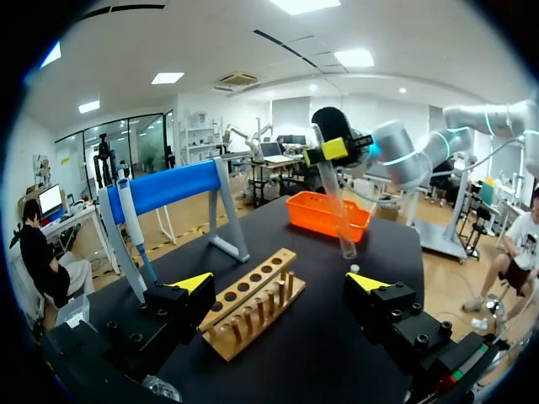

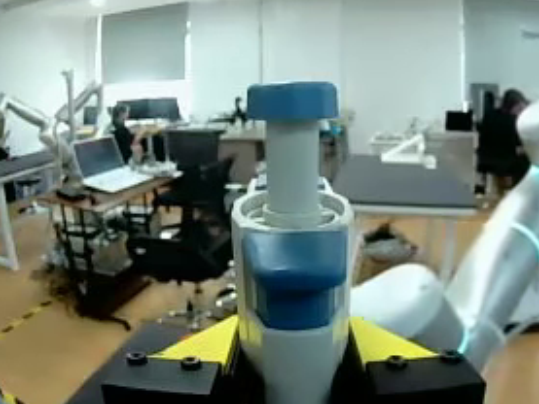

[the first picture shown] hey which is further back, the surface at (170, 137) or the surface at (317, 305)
The surface at (170, 137), it's more distant.

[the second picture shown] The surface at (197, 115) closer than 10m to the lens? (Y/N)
Y

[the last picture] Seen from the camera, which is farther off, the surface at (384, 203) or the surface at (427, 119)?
It's the surface at (427, 119).

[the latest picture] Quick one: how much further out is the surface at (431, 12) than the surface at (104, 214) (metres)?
The gap is 1.46m.

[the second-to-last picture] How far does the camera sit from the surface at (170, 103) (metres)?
About 3.80m from the camera.

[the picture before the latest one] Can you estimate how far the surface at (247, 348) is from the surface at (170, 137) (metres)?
6.03m

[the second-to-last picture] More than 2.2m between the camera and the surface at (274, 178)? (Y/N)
Y

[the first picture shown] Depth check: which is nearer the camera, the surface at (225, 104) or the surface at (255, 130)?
The surface at (225, 104) is nearer the lens.

